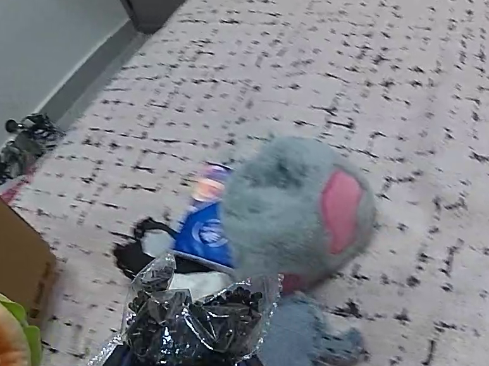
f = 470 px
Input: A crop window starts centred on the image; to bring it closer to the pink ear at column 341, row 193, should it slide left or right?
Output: right
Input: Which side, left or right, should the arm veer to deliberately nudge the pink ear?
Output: right
